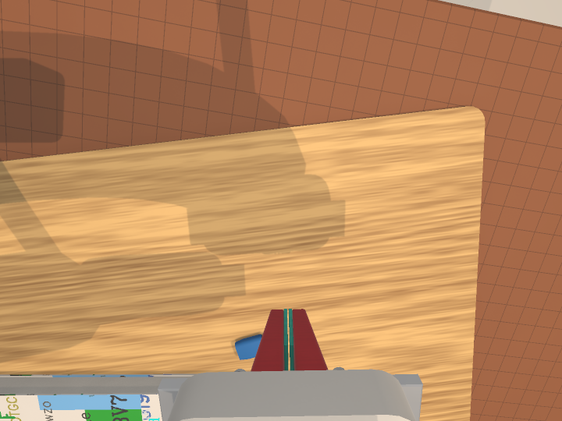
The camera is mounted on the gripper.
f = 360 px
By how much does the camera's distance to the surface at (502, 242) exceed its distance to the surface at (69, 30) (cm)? 5.2 cm.
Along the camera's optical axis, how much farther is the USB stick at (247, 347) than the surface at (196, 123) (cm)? 3.6 cm.
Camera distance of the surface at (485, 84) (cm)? 22.2 cm.
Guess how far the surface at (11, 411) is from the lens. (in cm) 24.6 cm.
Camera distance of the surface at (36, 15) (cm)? 19.9 cm.
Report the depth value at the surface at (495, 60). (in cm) 21.9 cm.
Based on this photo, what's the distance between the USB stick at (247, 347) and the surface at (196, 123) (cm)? 15.6 cm.
